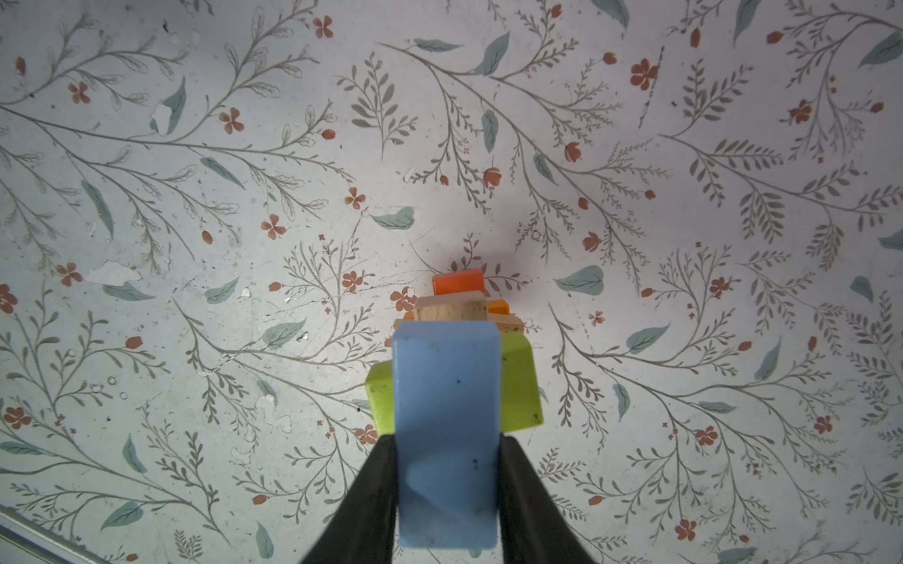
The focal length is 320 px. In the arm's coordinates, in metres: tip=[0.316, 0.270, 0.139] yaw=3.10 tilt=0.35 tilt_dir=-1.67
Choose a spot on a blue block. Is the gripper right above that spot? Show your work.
Blue block: pixel (447, 381)
Going straight down, the gripper lands at: (445, 455)
Offset right in the picture ≈ 0.001 m
Offset up in the picture ≈ 0.025 m
Picture right, in the arm's axes = (cos(yaw), sin(yaw)) = (cos(3.10), sin(3.10)) = (-0.999, 0.042)
Picture up, in the arm's axes = (-sin(yaw), cos(yaw)) = (-0.042, -0.999)
Move = offset right × picture right + offset up × picture up = 0.001 × (-0.999, 0.042) + 0.025 × (-0.042, -0.999) = (-0.002, -0.025) m
New position = tip + move = (0.316, 0.270) + (-0.002, -0.025) = (0.314, 0.245) m
Distance to move = √((-0.002)² + (-0.025)²) = 0.025 m
Lined up (within 0.02 m)? 0.025 ≥ 0.02, so no
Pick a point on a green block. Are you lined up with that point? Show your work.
Green block: pixel (518, 386)
Going straight down, the gripper lands at: (445, 455)
Offset right in the picture ≈ 0.027 m
Offset up in the picture ≈ 0.011 m
Picture right, in the arm's axes = (cos(yaw), sin(yaw)) = (cos(3.10), sin(3.10)) = (-0.999, 0.042)
Picture up, in the arm's axes = (-sin(yaw), cos(yaw)) = (-0.042, -0.999)
Move = offset right × picture right + offset up × picture up = 0.027 × (-0.999, 0.042) + 0.011 × (-0.042, -0.999) = (-0.027, -0.010) m
New position = tip + move = (0.316, 0.270) + (-0.027, -0.010) = (0.289, 0.260) m
Distance to move = √((-0.027)² + (-0.010)²) = 0.029 m
Lined up (within 0.02 m)? 0.029 ≥ 0.02, so no
